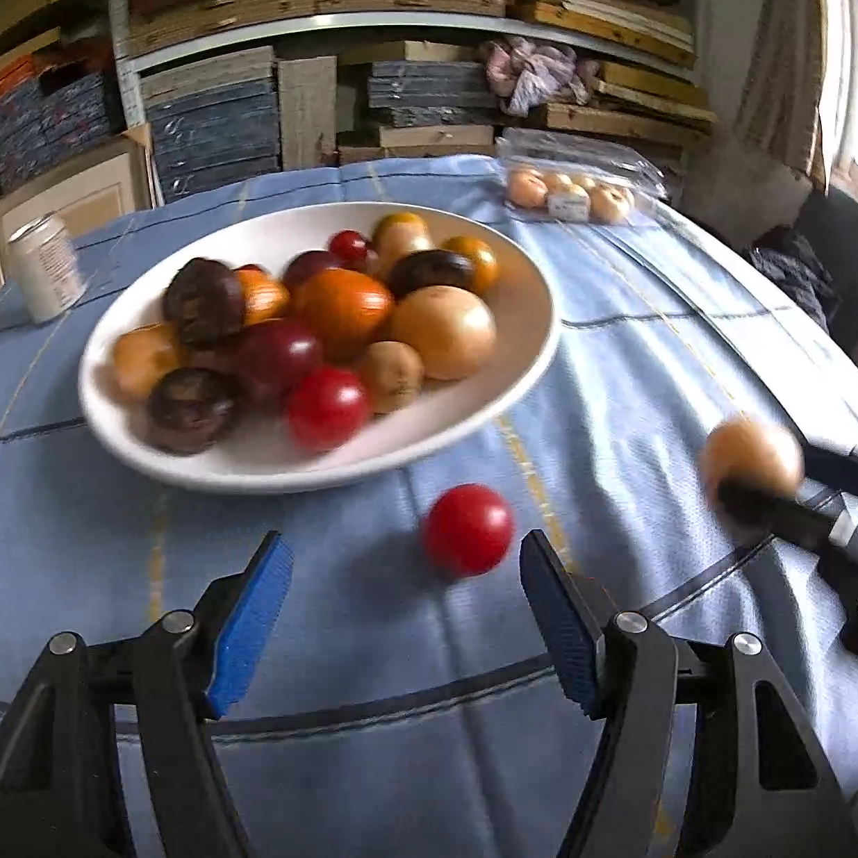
Before I do anything, I need to know how wide the loose red fruit at x=469, y=529 is. Roughly is fine. -> I'd put it at 30 millimetres.
Depth reading at the tabletop at x=649, y=344? Roughly is fine. -> About 235 millimetres.
Distance, the tan fruit at x=754, y=452 to the tabletop at x=649, y=344? Roughly is fine. -> Close to 144 millimetres.
